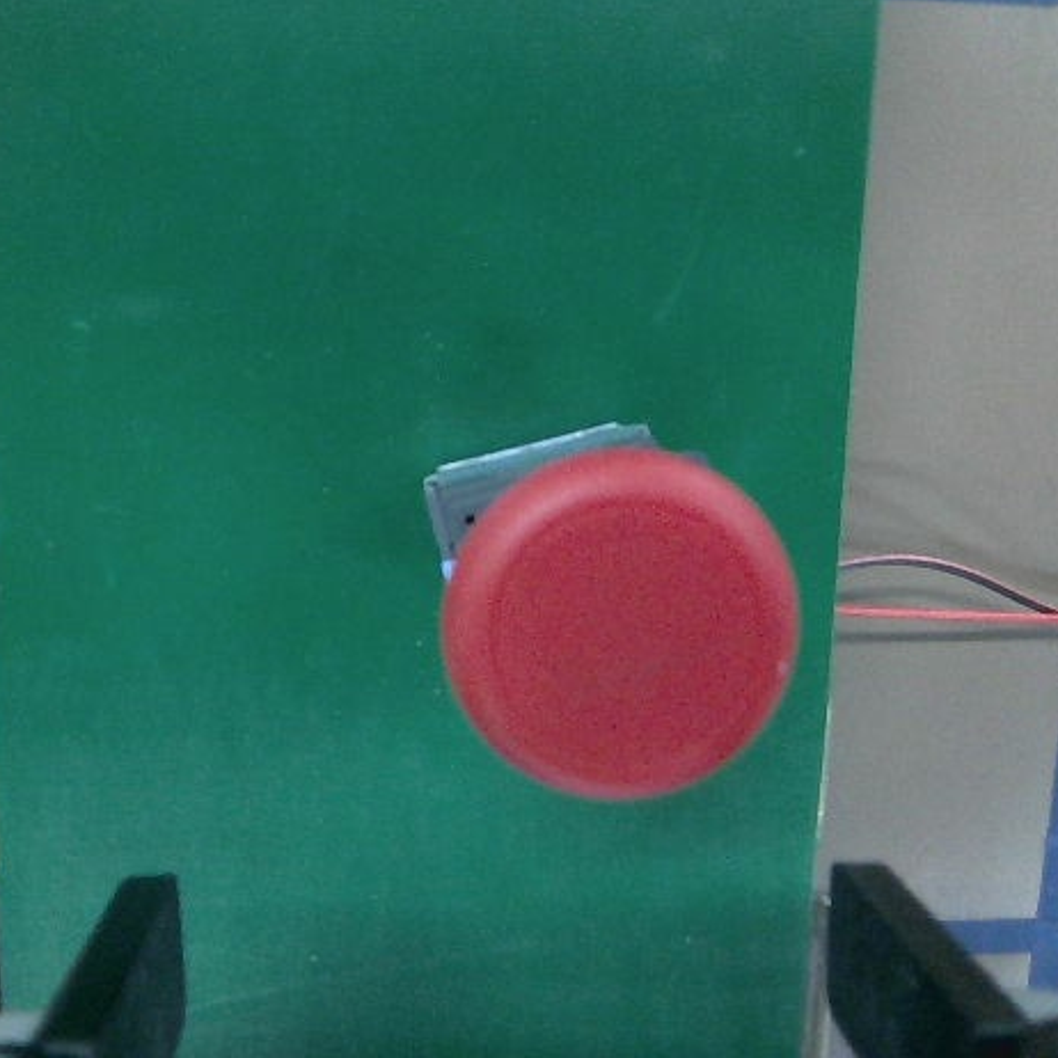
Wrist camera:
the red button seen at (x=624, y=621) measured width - 0.05 metres
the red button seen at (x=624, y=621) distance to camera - 0.14 metres
